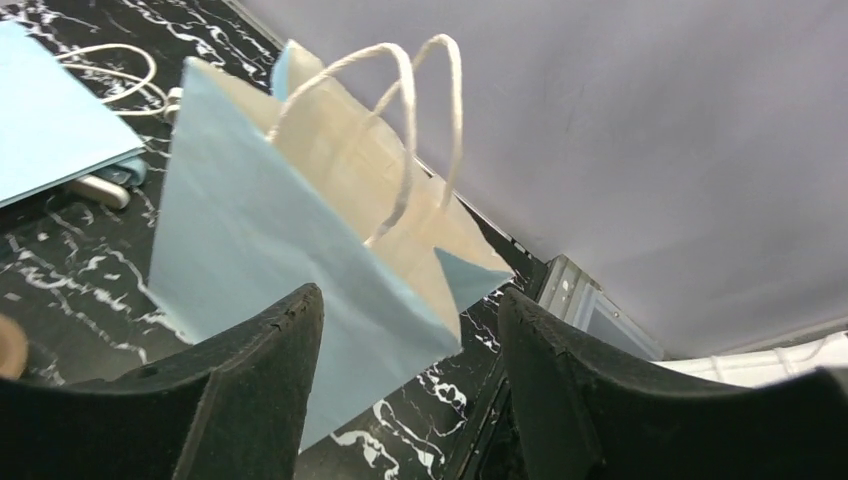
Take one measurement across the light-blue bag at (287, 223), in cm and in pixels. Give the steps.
Physical size ≈ 20.3 cm
Endpoints: (177, 119), (433, 362)
Size in the image = √((433 − 177)² + (362 − 119)²) = 353 px
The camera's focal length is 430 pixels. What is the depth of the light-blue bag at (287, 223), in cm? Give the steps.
Distance from the camera = focal length × physical size ÷ size in the image = 430 × 20.3 ÷ 353 = 24.7 cm
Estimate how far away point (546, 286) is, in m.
0.669
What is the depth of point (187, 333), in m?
0.398
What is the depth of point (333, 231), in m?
0.228
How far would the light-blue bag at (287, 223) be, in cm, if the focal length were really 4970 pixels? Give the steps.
Distance from the camera = focal length × physical size ÷ size in the image = 4970 × 20.3 ÷ 353 = 285.8 cm
